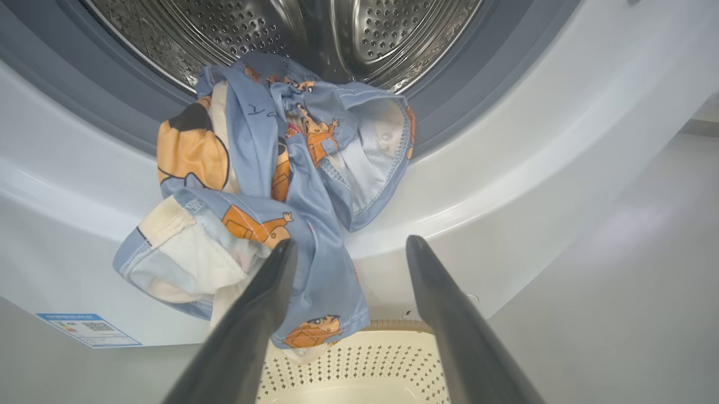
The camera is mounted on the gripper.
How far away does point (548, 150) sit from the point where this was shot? That's 20.0 centimeters.
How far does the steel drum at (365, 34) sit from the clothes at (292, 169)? About 38.8 centimeters.
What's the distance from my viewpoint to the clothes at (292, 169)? Approximately 17.3 centimeters.
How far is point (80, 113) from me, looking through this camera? Its depth is about 15.3 centimeters.
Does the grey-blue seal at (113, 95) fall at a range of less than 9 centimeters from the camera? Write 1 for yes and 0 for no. 0
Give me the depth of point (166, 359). Maybe 37.1 centimeters.
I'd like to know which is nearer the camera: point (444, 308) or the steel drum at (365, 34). Point (444, 308) sits closer.
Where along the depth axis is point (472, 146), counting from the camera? Close to 20.3 centimeters.
